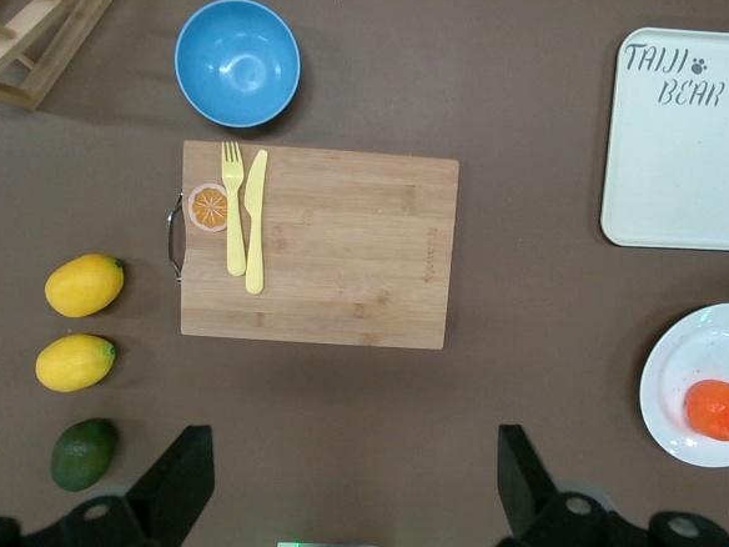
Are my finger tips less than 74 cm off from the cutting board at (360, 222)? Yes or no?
yes
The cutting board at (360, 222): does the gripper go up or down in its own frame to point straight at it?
up
